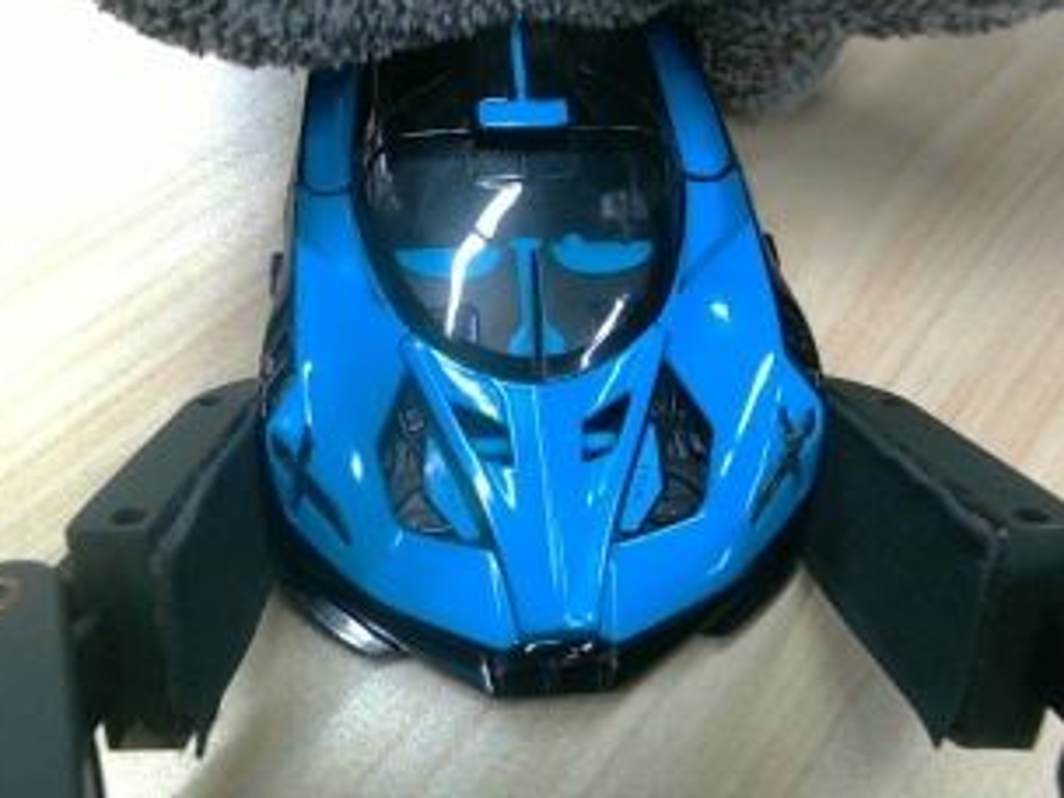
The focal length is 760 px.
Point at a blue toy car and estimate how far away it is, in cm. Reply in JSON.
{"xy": [540, 369], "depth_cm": 8.2}
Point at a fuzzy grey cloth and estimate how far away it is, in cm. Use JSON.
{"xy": [288, 12], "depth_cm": 8.8}
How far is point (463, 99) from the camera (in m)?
0.092
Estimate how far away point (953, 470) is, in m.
0.068
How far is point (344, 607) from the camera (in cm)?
8.1
